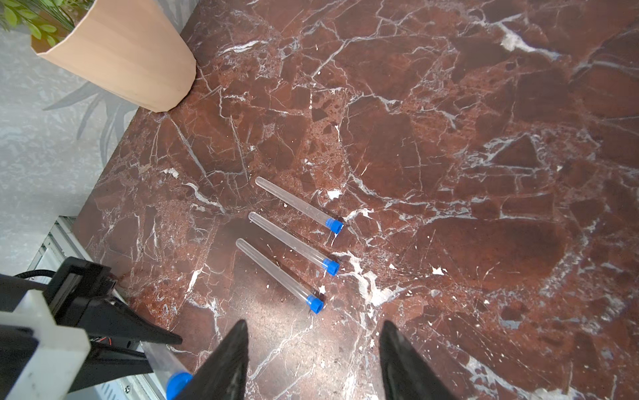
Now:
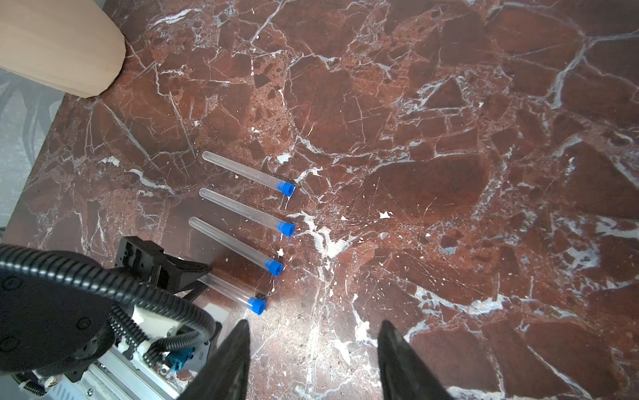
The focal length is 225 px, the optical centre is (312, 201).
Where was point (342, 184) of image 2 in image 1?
[393, 230]
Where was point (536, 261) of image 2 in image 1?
[622, 359]
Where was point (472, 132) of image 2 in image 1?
[547, 197]
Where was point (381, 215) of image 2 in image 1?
[434, 270]
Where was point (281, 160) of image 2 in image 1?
[331, 196]
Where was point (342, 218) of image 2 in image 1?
[391, 266]
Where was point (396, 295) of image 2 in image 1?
[445, 362]
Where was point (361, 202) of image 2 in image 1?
[413, 252]
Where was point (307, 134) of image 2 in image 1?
[360, 173]
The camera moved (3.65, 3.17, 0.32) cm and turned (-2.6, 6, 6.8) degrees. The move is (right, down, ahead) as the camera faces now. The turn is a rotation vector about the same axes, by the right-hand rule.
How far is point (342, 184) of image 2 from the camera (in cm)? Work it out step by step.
Match in image 1: (393, 230)
Lens distortion: small
With the camera's turn undone = (393, 230) rotated by (2.6, -6, -6.8) degrees = (369, 211)
Disparity in x = 369 - 342 = 27 px
Pixels from centre = 369 - 312 = 57 px
Depth = (focal length * move right - pixels from centre * move ahead) / disparity = (225 * 3.65 - 57 * 0.32) / 27 = (821.25 - 18.24) / 27 = 803.01 / 27 = 29.7 cm
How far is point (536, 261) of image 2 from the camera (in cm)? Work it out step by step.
Match in image 1: (622, 359)
Lens distortion: small, but non-square pixels can throw off triangulation
Estimated depth ~ 23.2 cm
